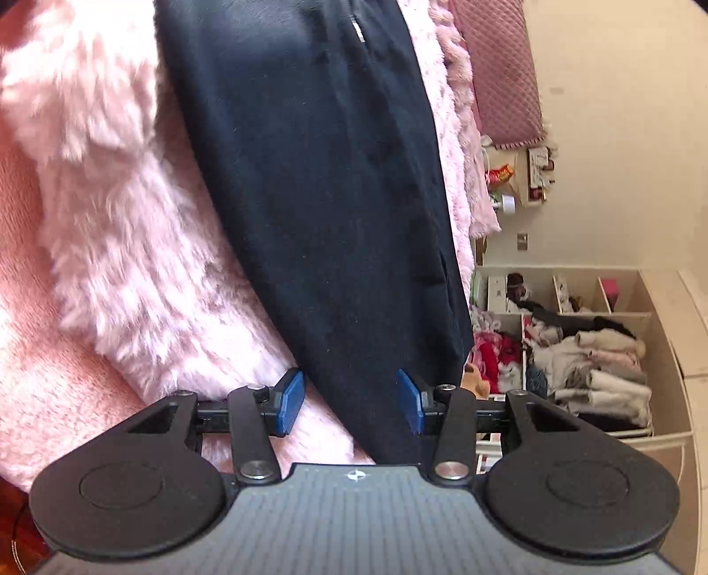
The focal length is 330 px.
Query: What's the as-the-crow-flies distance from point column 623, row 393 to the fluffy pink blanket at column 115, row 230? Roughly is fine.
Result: Approx. 2216 millimetres.
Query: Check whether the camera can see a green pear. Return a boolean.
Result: False
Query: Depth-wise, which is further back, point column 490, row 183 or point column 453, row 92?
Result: Point column 490, row 183.
